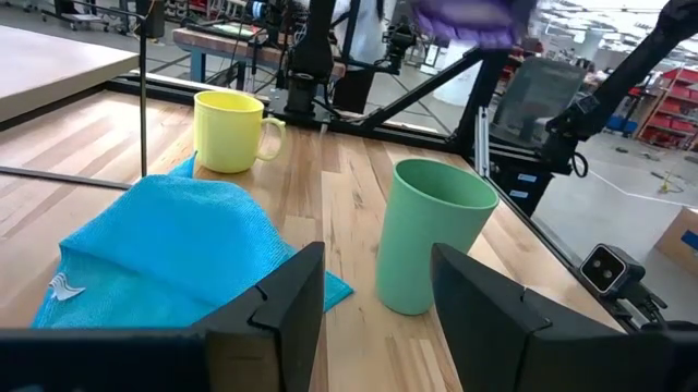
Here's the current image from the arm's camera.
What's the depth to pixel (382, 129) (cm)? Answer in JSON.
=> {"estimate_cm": 76.3}
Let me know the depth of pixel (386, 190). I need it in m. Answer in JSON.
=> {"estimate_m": 0.544}
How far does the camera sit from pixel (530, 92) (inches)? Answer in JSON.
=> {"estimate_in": 111.6}
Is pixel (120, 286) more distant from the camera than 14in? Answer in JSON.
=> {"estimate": false}
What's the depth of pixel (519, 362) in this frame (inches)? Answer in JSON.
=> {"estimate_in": 2.4}
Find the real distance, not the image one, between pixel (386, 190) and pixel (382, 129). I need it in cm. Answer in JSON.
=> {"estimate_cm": 25.8}
